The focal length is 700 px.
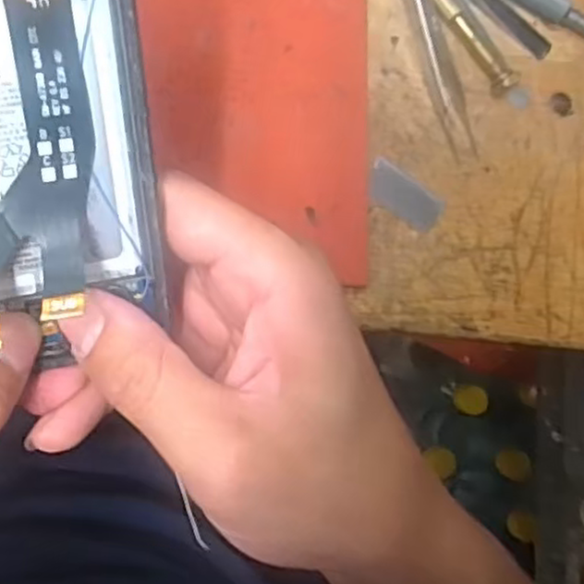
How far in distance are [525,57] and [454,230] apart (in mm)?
94

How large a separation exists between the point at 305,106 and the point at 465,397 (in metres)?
0.533

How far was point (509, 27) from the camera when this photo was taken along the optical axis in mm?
353

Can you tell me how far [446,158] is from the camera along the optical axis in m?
0.344

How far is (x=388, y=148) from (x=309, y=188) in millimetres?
47

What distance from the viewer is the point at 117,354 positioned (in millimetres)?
188

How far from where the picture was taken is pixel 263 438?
0.606 ft

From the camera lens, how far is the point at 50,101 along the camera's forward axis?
0.166 metres

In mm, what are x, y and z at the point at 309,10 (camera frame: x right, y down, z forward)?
(8, -131, 316)

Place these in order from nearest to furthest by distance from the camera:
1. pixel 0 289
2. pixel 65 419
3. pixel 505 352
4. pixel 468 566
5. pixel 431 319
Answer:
pixel 0 289 < pixel 65 419 < pixel 468 566 < pixel 431 319 < pixel 505 352

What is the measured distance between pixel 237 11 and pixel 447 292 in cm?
16.2

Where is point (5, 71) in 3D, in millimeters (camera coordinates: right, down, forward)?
(-71, -54, 160)

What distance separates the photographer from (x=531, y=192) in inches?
14.04

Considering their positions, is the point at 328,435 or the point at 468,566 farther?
the point at 468,566

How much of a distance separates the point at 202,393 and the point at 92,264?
0.047 metres

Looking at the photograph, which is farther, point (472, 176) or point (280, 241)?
point (472, 176)

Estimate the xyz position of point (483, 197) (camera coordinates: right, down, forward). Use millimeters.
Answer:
(88, -47, 350)

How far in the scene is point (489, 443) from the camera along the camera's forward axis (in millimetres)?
867

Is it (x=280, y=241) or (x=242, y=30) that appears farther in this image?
(x=242, y=30)

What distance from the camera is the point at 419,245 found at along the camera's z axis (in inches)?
13.40

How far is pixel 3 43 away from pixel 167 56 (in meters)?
0.147

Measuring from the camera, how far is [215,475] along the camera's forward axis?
7.20 inches

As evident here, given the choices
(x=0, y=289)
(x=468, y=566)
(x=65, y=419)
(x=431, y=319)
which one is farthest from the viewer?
(x=431, y=319)
